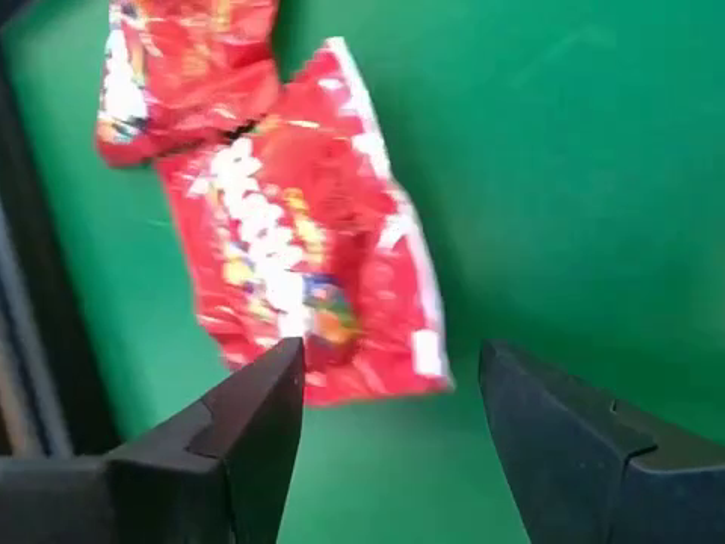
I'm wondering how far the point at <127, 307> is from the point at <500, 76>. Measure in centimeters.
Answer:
approximately 13.2 cm
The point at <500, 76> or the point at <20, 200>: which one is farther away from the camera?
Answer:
the point at <20, 200>
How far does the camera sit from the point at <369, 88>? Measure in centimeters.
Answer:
approximately 13.1 cm
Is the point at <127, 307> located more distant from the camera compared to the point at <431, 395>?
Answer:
yes
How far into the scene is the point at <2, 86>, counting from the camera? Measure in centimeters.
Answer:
approximately 17.3 cm
